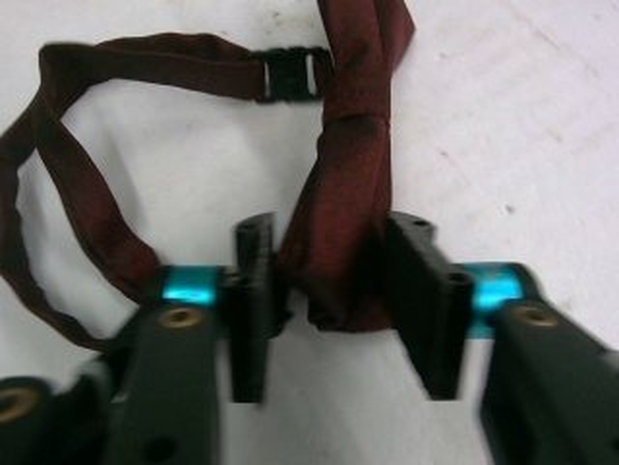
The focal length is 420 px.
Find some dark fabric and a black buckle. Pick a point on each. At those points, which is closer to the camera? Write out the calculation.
Dark fabric: at (327, 262), depth ~ 8.7 cm
Black buckle: at (287, 72), depth ~ 13.4 cm
Depths: 8.7 < 13.4
Closer to the camera: dark fabric
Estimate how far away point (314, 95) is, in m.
0.14
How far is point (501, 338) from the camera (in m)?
0.07
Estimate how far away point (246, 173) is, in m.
0.14
